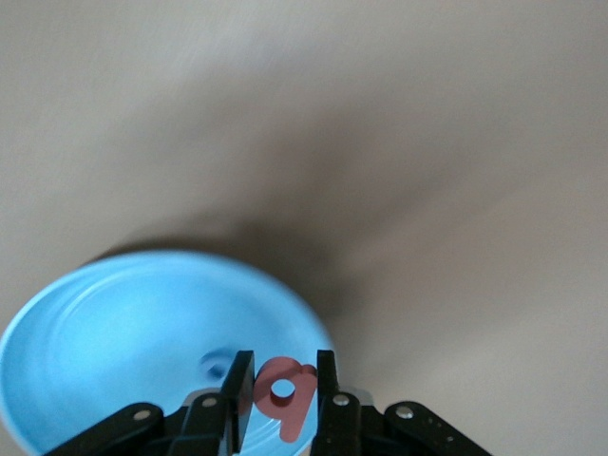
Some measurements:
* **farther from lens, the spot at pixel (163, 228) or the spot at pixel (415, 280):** The spot at pixel (415, 280)
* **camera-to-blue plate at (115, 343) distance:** 23 centimetres
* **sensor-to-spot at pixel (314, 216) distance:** 22 centimetres
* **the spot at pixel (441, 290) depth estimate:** 25 centimetres
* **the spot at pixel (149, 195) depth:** 20 centimetres
